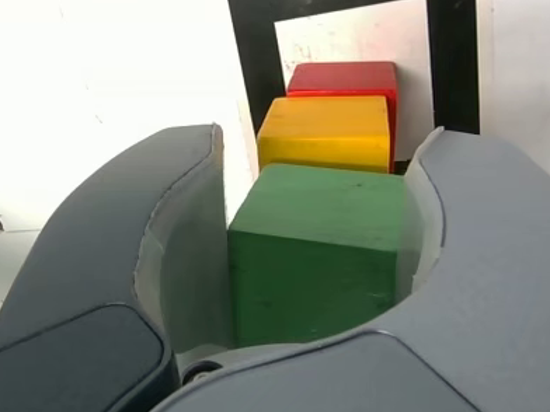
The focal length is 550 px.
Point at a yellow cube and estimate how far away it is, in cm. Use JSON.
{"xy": [306, 131], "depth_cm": 17.3}
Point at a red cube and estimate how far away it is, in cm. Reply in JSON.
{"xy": [313, 80], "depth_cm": 21.4}
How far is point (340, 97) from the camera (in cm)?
19.5
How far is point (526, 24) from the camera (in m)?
0.212
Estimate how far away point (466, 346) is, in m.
0.060
